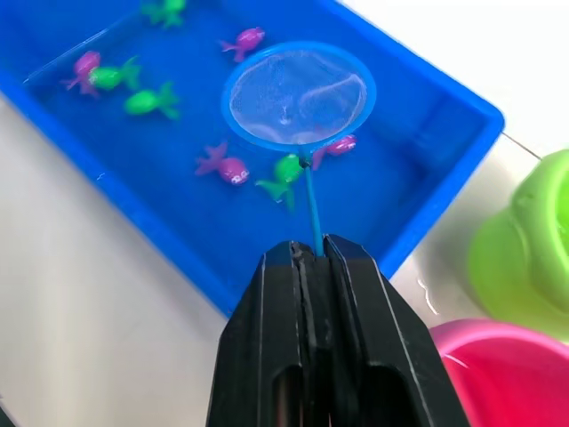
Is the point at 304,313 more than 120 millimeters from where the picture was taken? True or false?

False

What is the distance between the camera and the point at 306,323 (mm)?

65 millimeters

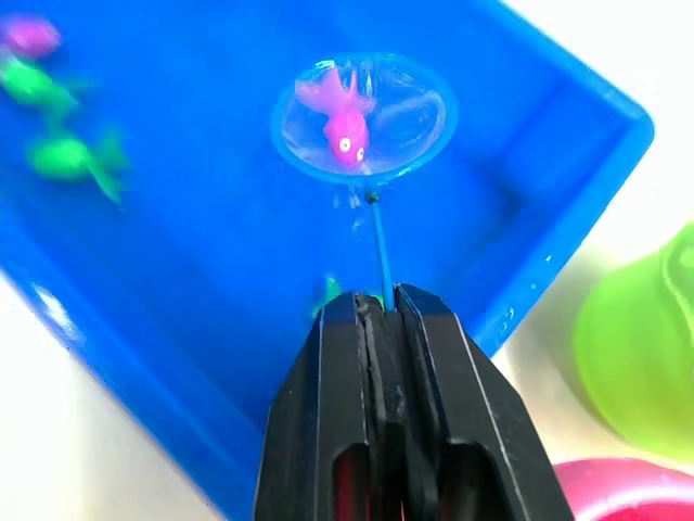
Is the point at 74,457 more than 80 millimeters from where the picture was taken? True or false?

True

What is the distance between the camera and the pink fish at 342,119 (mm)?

173 millimeters

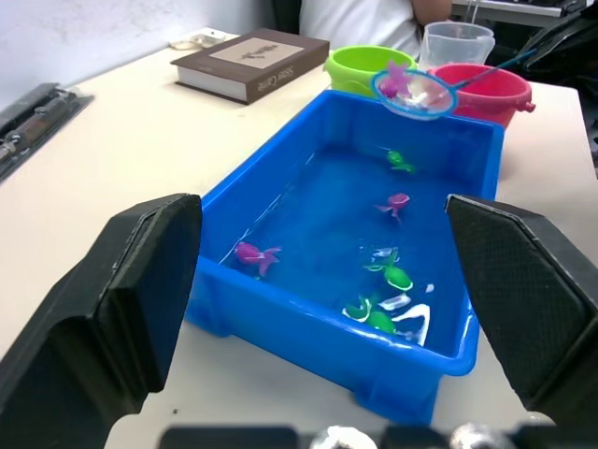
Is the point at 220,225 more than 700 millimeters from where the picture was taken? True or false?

False

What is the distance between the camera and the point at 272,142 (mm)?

316 millimeters

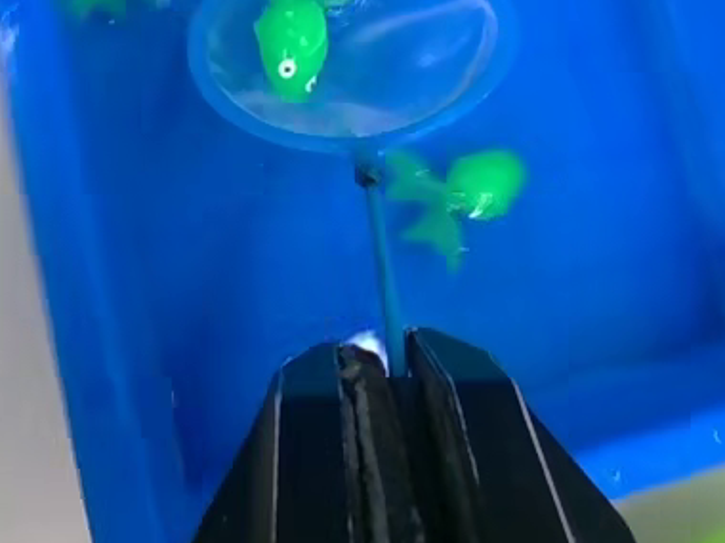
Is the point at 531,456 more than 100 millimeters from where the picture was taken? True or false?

False

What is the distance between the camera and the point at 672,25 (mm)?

232 millimeters

